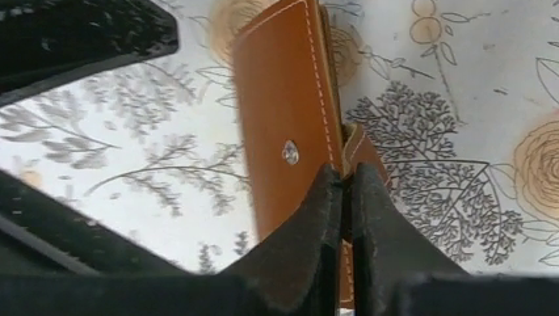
Camera-to-pixel [51, 25] range? Use cm. Roughly is fine. Digits only.
=> 17
quick q: pixel [88, 190] farther from cam than the round metal snap at [290, 155]? Answer yes or no.
=> yes
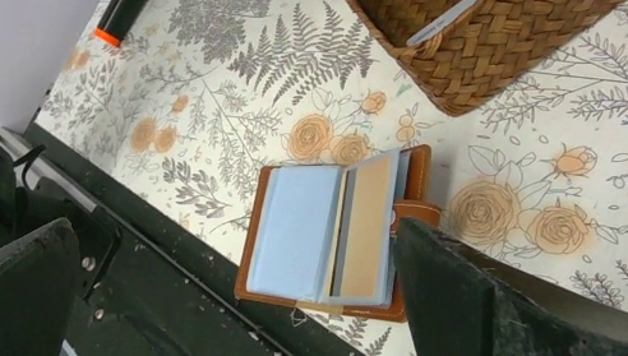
Camera-to-tan card at [366, 227] range? Use cm. Roughly is fine. Digits only.
=> 34
quick q: pixel [512, 44] farther from cam than pixel [194, 128]? Answer yes or no.
=> no
